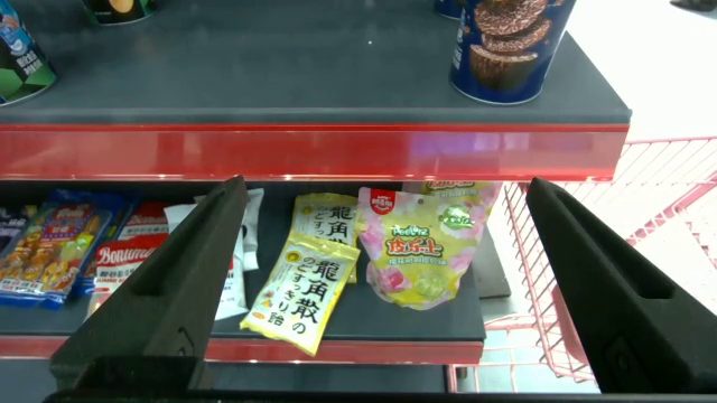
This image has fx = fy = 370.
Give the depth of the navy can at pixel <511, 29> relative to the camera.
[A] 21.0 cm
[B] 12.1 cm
A
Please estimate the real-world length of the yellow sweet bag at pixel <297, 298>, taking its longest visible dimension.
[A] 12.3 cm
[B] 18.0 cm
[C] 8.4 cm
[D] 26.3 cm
B
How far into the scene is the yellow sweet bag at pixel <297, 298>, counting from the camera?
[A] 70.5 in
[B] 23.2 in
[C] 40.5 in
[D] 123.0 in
B
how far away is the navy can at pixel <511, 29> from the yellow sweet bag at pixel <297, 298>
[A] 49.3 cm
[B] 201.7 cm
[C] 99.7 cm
A
